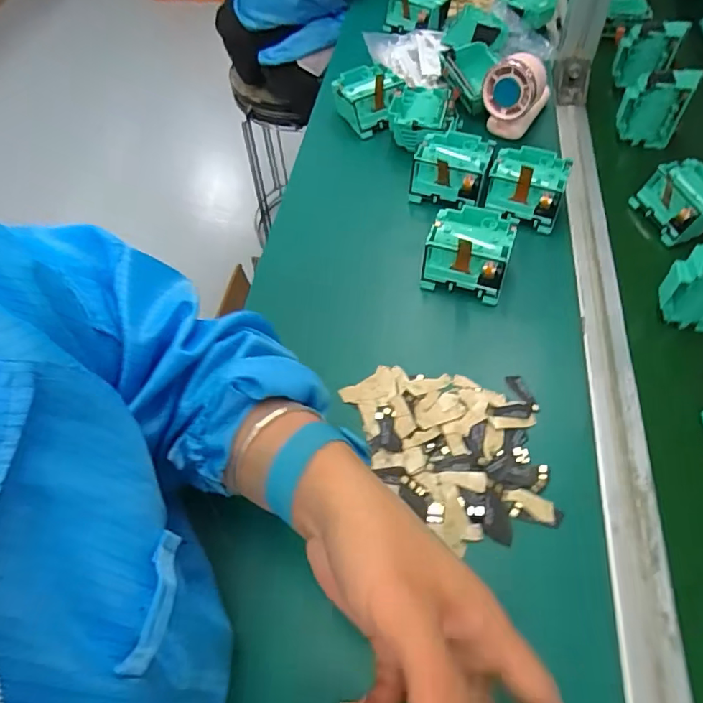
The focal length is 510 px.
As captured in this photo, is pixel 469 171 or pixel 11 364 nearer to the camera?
pixel 11 364

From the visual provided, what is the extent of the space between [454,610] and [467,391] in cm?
22.1

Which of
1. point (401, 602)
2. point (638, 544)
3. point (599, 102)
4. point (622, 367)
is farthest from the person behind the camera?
point (599, 102)

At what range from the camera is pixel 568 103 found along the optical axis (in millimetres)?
623

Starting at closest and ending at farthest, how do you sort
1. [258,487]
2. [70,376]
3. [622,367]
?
[70,376], [258,487], [622,367]

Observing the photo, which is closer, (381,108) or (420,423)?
(420,423)

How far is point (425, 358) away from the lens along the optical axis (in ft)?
1.61

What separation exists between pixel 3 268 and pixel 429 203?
39.7 cm

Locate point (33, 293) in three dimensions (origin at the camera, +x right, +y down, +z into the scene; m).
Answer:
(-0.130, -0.024, 0.226)

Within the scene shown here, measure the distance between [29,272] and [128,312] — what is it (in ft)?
0.27

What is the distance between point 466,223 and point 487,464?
22.1 cm

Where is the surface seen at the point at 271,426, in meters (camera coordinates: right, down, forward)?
(-0.040, 0.040, 0.277)

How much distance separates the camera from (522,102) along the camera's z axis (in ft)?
1.75

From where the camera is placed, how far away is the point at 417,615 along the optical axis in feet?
0.60

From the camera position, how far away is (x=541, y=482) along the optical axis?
0.36 m

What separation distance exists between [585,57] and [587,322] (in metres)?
0.39

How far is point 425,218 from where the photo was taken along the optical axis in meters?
0.53

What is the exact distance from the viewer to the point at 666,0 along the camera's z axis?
0.79m

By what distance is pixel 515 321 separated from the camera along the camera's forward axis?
0.45 meters

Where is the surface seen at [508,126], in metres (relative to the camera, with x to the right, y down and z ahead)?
(0.183, -0.257, 0.568)

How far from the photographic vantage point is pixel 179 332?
0.30 metres

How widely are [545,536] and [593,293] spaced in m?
0.23

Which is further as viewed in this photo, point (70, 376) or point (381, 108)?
point (381, 108)
